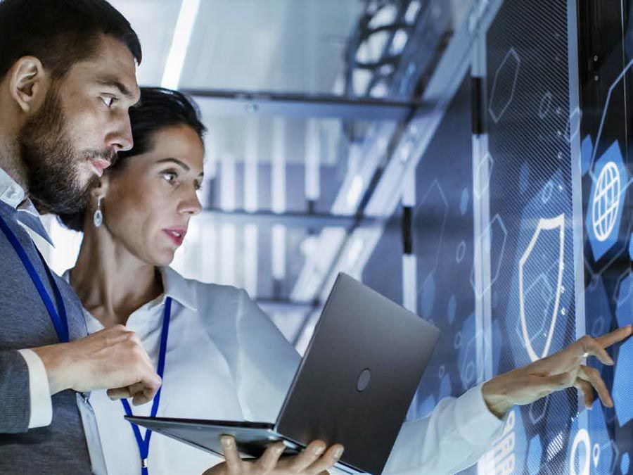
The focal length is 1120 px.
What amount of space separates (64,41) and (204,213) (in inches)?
134

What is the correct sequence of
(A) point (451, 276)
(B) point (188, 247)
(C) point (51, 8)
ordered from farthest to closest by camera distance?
(B) point (188, 247) > (A) point (451, 276) > (C) point (51, 8)

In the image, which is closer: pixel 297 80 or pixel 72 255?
pixel 72 255

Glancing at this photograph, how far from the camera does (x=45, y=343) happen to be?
1.71 m

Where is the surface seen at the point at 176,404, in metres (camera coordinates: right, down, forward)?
(-0.28, 0.33, 2.23)

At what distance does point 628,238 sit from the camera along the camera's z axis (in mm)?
2068

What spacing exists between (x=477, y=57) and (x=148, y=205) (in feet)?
4.13

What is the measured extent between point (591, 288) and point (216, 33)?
7.61ft

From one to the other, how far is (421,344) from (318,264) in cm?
417

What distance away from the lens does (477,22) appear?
3.30 metres

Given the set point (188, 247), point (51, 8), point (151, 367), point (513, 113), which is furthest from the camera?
point (188, 247)

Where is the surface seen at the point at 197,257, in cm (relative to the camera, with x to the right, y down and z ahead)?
(-65, 11, 610)

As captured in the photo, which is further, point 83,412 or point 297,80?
point 297,80

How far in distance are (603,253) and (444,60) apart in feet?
5.67

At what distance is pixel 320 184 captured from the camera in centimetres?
551

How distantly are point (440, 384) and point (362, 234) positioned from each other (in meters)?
1.80

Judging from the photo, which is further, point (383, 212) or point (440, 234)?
point (383, 212)

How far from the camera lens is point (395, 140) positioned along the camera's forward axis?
4.57m

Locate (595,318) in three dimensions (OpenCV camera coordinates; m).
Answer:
(0.56, 0.16, 2.24)

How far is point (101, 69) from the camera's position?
6.54 ft

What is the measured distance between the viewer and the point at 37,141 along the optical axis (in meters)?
1.85

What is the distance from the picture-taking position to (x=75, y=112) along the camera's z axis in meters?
1.92

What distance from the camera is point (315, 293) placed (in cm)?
646
